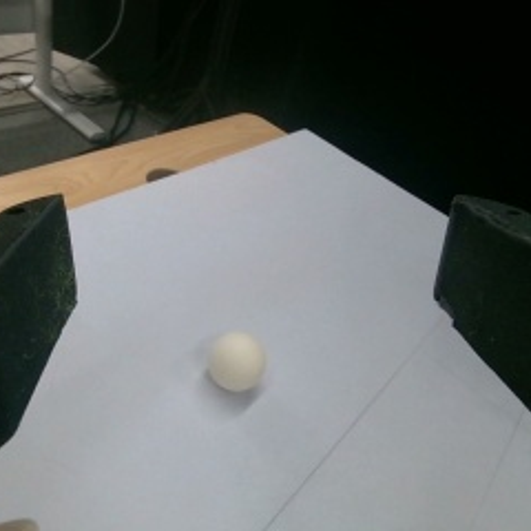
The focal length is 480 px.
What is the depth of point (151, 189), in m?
0.496
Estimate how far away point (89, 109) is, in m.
2.004
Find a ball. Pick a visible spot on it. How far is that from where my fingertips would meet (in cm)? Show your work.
Where the fingertips would meet: at (246, 244), depth: about 10.8 cm
Ball: at (235, 361), depth: about 31.8 cm
Ahead = object depth - fingertip depth = 31.8 - 10.8 = 21.0 cm
Right of the fingertips: about 0.2 cm
Down from the fingertips: about 6.8 cm
Total distance = sqrt(ahead^2 + right^2 + down^2) = sqrt(21.0^2 + 0.2^2 + 6.8^2) = 22.1 cm
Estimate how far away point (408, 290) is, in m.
0.472
